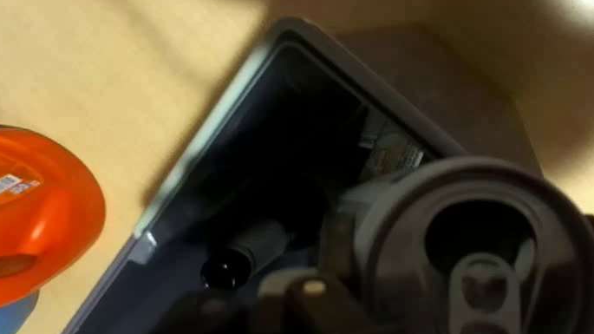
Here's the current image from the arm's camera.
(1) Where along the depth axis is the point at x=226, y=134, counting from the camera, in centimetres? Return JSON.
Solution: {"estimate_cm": 24}
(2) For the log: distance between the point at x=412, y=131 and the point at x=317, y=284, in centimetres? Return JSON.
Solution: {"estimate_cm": 10}
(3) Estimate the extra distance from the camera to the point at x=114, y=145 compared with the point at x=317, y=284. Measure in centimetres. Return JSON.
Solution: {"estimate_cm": 56}
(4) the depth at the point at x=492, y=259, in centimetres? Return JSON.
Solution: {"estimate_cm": 14}
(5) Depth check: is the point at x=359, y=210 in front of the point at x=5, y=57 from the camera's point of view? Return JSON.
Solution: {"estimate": true}
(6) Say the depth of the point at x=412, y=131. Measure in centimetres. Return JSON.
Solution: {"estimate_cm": 22}
